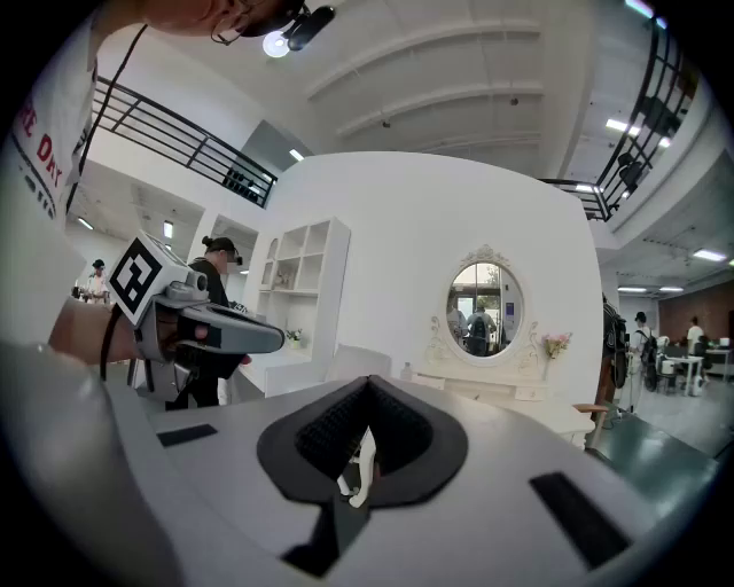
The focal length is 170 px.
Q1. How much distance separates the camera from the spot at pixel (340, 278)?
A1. 147.9cm

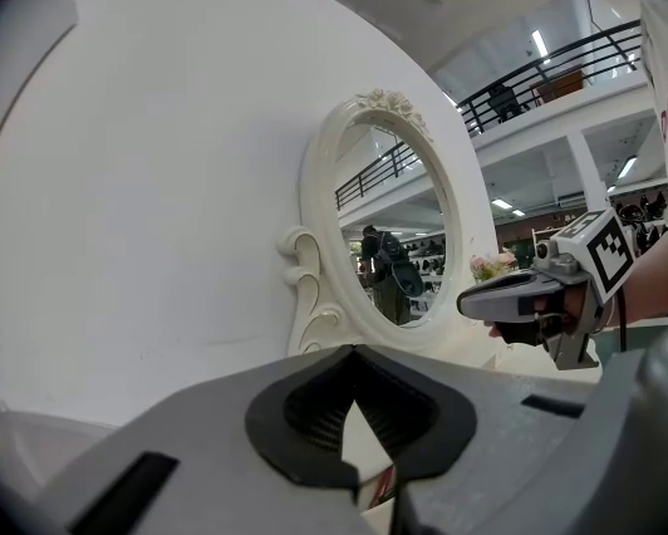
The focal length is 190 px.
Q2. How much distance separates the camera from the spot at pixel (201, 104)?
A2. 25.0cm

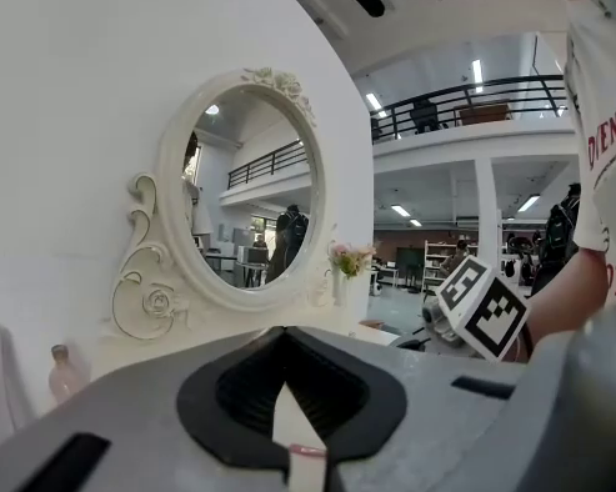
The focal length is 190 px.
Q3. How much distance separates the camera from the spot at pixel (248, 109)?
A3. 43.4cm

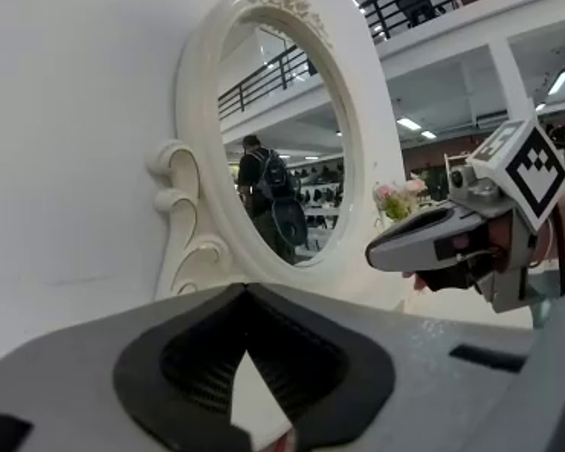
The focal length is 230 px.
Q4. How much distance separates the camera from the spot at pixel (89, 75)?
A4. 19.5cm

